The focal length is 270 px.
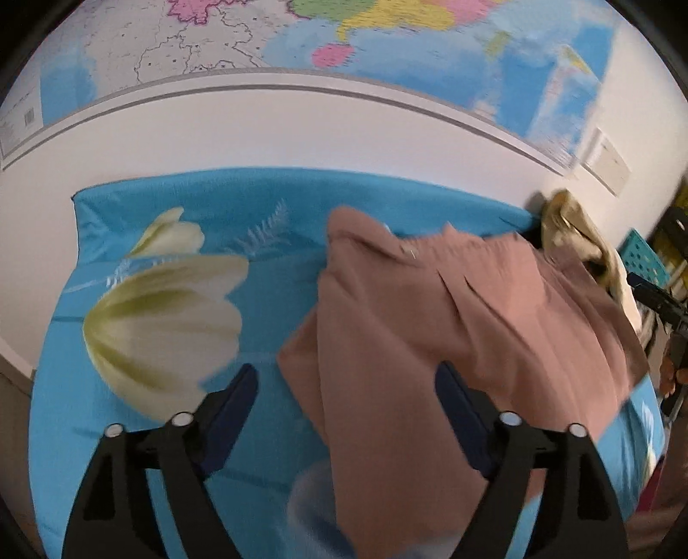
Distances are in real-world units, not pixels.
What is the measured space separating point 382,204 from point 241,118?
188 mm

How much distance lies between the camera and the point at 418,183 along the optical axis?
0.998 feet

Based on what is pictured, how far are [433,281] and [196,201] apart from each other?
0.257m

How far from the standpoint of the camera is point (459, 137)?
25.8 cm

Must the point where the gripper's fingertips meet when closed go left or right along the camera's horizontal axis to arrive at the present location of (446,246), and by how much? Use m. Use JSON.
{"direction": "right", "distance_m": 0.098}

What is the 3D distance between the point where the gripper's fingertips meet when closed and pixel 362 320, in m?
0.036

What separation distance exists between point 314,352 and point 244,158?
21.5 centimetres

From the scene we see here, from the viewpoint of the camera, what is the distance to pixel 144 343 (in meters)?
0.159

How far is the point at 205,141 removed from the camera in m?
0.214

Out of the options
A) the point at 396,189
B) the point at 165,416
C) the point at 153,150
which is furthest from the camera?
the point at 396,189

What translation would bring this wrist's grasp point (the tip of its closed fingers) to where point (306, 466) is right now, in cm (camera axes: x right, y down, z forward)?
(-2.2, 7.1, 0.7)

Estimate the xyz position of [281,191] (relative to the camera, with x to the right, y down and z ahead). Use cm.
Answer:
(-6.7, -11.1, 26.9)

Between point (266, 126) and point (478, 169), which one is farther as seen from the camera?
point (478, 169)

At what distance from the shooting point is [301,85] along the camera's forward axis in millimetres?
191

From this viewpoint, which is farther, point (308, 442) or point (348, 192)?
point (348, 192)

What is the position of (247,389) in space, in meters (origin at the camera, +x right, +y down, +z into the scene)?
(-0.038, 0.038, 0.096)

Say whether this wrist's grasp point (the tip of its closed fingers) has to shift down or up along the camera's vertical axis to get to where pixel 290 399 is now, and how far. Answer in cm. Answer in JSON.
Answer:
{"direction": "down", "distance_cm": 3.5}

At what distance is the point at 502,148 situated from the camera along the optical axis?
271mm

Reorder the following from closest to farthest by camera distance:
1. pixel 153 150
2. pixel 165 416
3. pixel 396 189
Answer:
pixel 165 416
pixel 153 150
pixel 396 189

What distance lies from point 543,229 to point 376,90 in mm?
351

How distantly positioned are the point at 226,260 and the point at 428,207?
9.84 inches

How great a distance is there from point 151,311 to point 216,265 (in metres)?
0.072

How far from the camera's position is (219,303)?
0.646ft

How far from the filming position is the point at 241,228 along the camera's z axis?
285 millimetres

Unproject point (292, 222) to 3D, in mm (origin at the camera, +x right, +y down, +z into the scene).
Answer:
(-59, -81, 295)

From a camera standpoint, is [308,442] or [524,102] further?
[524,102]

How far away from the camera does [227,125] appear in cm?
20.8
